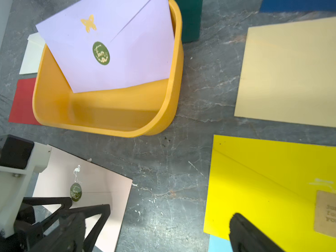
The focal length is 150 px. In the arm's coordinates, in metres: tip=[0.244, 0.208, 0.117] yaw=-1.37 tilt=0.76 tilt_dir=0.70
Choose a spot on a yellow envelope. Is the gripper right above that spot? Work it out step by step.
Yellow envelope: at (284, 187)
Spot straight below the gripper: (193, 193)
Gap right in the picture ≈ 0.095 m
Gap up in the picture ≈ 0.012 m
Picture right, in the arm's axes = (cos(yaw), sin(yaw)) = (cos(-1.37), sin(-1.37)) = (0.199, -0.980)
Picture up, in the arm's axes = (-sin(yaw), cos(yaw)) = (0.980, 0.199)
Move = gap right * picture right + gap up * picture up = 0.095 * (0.199, -0.980) + 0.012 * (0.980, 0.199) = (0.031, -0.091) m
New position = tip + move = (0.244, 0.208) + (0.031, -0.091) = (0.275, 0.117) m
Length of the move = sqrt(0.031^2 + (-0.091)^2) = 0.096 m
Lined up (within 0.02 m)? 0.096 >= 0.02, so no
